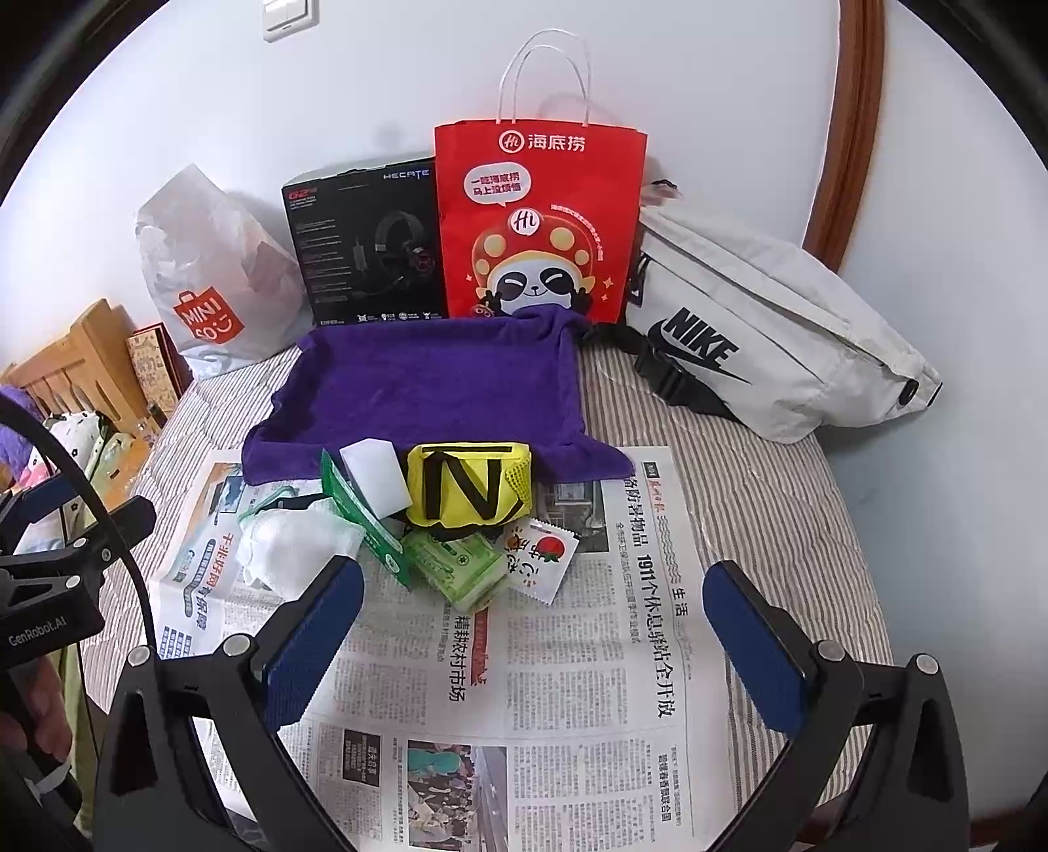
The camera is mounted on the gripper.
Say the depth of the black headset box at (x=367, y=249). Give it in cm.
44.3
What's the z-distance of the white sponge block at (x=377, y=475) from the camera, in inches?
11.0
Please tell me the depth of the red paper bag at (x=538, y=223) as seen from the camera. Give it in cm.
41.5
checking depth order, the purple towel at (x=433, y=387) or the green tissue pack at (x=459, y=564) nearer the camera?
green tissue pack
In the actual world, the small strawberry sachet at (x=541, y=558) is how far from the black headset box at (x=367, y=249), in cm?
42.7
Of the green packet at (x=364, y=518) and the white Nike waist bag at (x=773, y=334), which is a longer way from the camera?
white Nike waist bag
